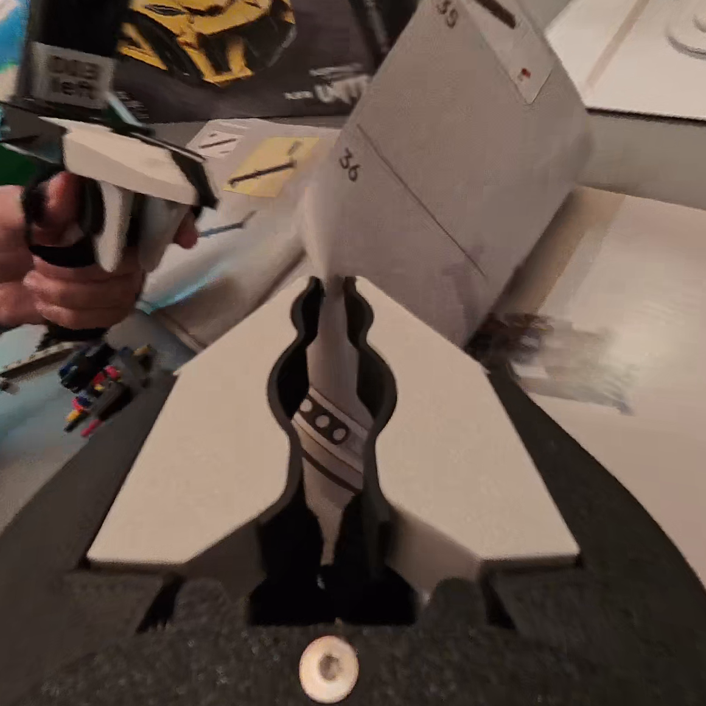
Tell me the distance from the viewpoint to the surface at (190, 326). I need it in inches. Just the number.

12.3

From where this photo was taken, how far away is the instruction booklet page at pixel (450, 151)? I need it in inches. Just the number.

6.5

Which object, the surface at (192, 325) or the surface at (262, 616), has more distance to the camera?

surface at (192, 325)

Which object, the surface at (13, 353) or the surface at (644, 325), has more distance to the camera?

surface at (13, 353)

What's the depth to the surface at (560, 280)? I need it in inches. Just the number.

9.1

Depth of the surface at (487, 10) from the viewer? I need it in inches. Just the number.

6.5

